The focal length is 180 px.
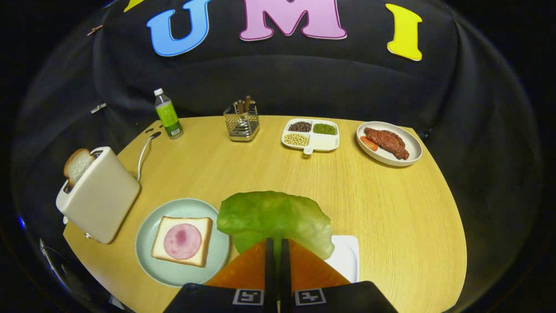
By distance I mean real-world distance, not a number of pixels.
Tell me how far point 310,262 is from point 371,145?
0.425m

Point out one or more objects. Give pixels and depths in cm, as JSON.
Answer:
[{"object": "leafy greens", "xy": [275, 220], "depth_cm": 14.6}, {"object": "plate", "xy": [153, 228], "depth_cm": 27.1}, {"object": "white tray", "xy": [346, 256], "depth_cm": 22.5}]

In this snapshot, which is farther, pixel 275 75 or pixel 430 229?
pixel 275 75

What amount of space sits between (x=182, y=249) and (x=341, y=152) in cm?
43.1

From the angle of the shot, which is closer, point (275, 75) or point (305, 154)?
point (305, 154)

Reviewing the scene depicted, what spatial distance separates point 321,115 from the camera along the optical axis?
682mm

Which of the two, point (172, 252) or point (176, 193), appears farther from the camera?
point (176, 193)

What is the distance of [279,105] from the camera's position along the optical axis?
680 mm

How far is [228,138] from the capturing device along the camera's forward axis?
1.822ft

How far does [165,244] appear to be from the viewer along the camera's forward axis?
0.758 feet

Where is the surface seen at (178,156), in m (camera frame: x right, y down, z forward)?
(-0.308, -0.005, 0.504)

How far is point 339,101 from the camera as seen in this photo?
629 millimetres

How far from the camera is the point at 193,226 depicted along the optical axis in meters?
0.269

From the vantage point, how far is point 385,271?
195 mm

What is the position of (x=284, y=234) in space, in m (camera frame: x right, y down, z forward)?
(0.005, 0.074, 0.138)

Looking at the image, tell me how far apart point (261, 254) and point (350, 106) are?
0.670 m

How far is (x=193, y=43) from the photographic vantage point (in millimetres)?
517

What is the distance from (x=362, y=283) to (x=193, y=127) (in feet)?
2.446
